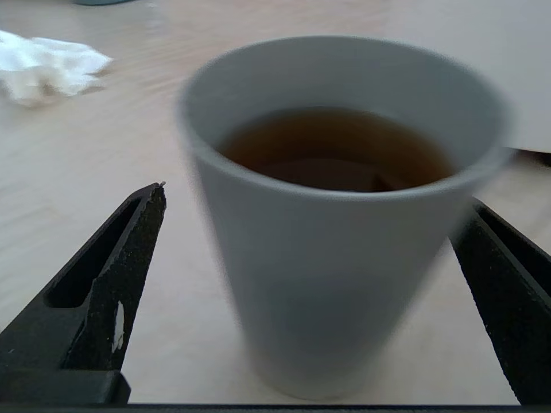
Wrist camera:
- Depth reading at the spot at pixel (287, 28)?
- 486 mm
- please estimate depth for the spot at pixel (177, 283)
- 192 mm
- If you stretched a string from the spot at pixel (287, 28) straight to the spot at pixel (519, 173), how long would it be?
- 349 mm
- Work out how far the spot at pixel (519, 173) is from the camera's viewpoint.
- 248 mm
